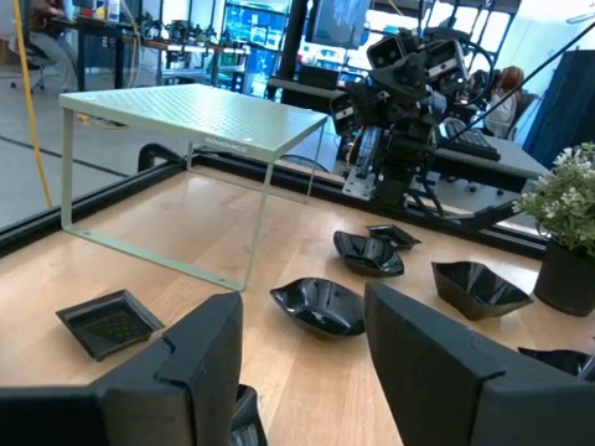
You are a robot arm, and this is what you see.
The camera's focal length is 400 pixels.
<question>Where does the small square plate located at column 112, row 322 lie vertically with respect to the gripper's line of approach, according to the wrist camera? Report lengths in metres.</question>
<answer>0.129 m down</answer>
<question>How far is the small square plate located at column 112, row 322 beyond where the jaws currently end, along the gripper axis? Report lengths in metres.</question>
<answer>approximately 0.183 m</answer>
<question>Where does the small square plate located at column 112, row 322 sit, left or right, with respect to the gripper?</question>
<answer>left</answer>
